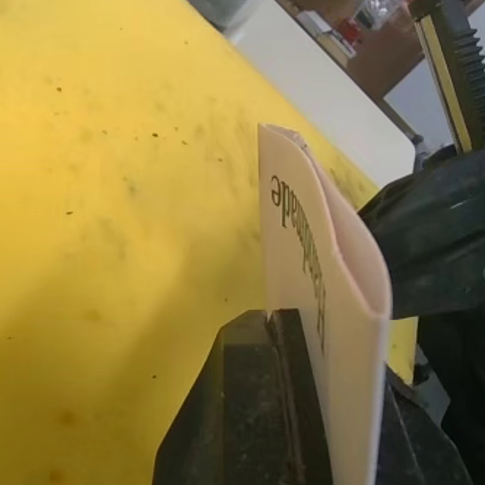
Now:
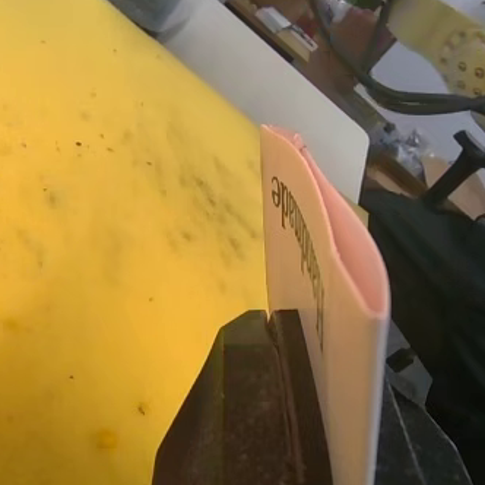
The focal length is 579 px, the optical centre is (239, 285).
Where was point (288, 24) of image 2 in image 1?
[329, 28]
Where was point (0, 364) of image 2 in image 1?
[87, 358]
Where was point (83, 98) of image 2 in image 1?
[158, 89]
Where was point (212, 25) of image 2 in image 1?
[270, 24]
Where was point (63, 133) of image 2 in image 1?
[140, 123]
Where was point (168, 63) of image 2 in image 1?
[235, 59]
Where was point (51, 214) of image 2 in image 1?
[131, 205]
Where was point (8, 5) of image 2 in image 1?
out of view
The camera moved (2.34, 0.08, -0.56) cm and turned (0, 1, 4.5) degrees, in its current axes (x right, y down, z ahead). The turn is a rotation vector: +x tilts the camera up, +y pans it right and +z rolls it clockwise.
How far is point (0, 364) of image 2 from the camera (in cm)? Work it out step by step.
Match in image 1: (87, 358)
Lens distortion: small
With the camera's turn undone = (87, 358) rotated by (0, -1, -4.5) degrees = (82, 370)
Shift in x = 82 - 0 = 82 px
Pixels from centre = 82 - 239 = -157 px
Depth = (focal length * move right - pixels from centre * move ahead) / shift = (579 * 2.34 - (-157) * (-0.56)) / 82 = (1354.86 - 87.92) / 82 = 1266.94 / 82 = 15.5 cm
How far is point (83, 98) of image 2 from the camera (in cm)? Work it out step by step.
Match in image 1: (158, 89)
Lens distortion: small
With the camera's turn undone = (158, 89) rotated by (0, -1, -4.5) degrees = (132, 96)
Shift in x = 132 - 83 = 49 px
Pixels from centre = 132 - 239 = -107 px
Depth = (focal length * move right - pixels from centre * move ahead) / shift = (579 * 2.34 - (-107) * (-0.56)) / 49 = (1354.86 - 59.92) / 49 = 1294.94 / 49 = 26.4 cm
